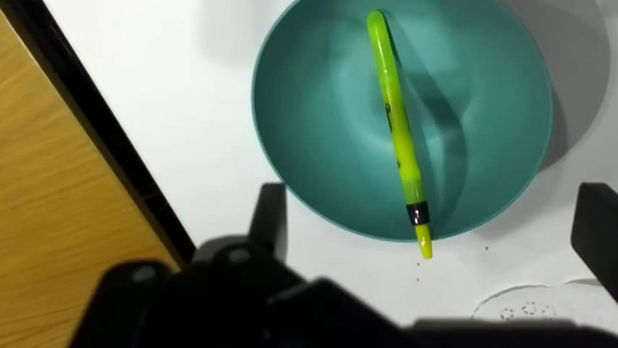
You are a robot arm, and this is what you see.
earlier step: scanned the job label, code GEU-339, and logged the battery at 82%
Estimate the extra distance from the camera to pixel (62, 78) compared with the green bowl located at (317, 97). 2.6 inches.
Identify the one closer to the camera: pixel (108, 149) or pixel (264, 25). Pixel (264, 25).
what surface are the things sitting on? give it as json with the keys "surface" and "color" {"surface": "flat tabletop or similar", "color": "white"}
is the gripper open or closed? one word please open
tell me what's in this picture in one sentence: a bright yellow-green pen or highlighter rests in a teal bowl on a white surface, with black gripper parts at the edges and wood grain off to the left.
How far away does the yellow pen located at (400, 134) sit from the point where this was shot? 13.8 inches.
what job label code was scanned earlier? it was GEU-339
